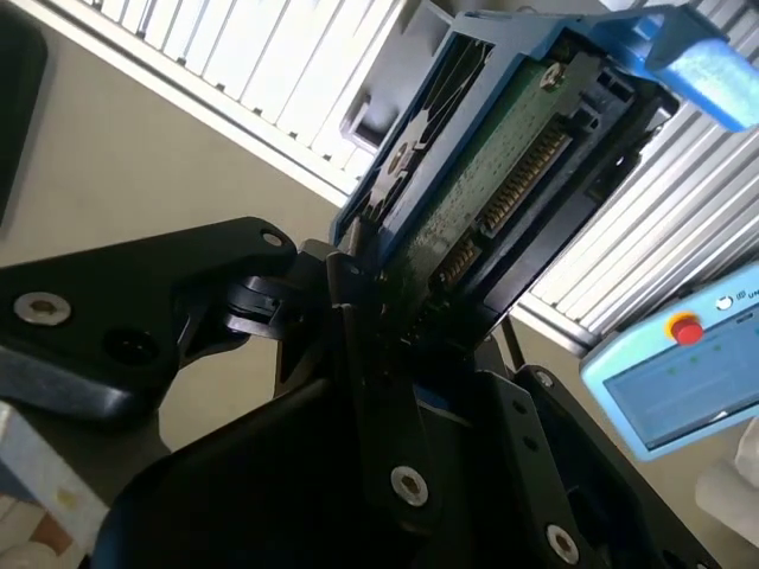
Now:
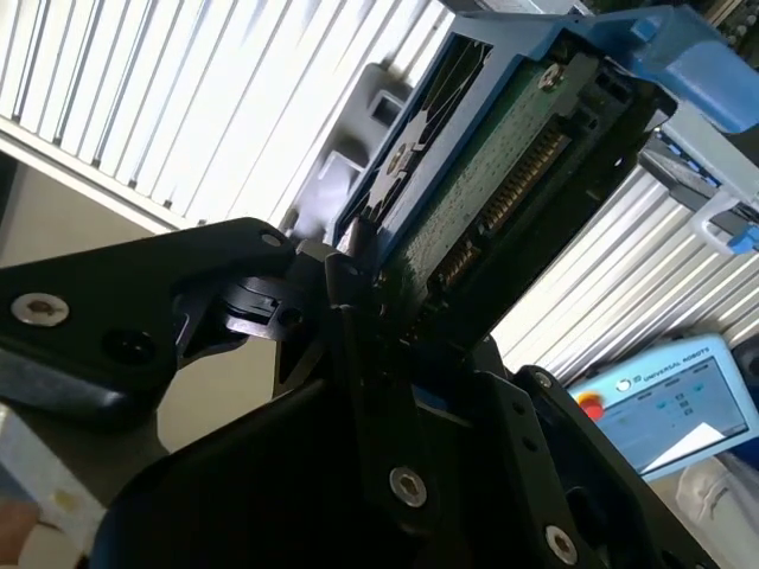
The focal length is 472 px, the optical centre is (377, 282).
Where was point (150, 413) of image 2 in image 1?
on the gripper
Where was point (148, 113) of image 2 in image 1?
out of view
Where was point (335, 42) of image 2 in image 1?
out of view
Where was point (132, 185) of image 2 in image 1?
[181, 63]
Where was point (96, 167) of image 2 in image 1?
[141, 39]
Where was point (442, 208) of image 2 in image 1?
moved
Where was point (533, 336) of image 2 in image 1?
[622, 248]
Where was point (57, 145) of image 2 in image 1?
[97, 9]
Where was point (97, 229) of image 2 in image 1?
[111, 191]
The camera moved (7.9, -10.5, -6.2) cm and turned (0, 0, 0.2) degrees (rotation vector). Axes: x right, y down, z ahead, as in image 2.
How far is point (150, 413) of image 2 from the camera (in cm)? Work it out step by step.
Match in image 1: it moves with the camera, so can't triangulate
Estimated depth: about 6.8 cm
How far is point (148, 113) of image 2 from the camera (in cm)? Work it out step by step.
Match in image 1: out of view, so can't triangulate
Estimated depth: about 47.2 cm
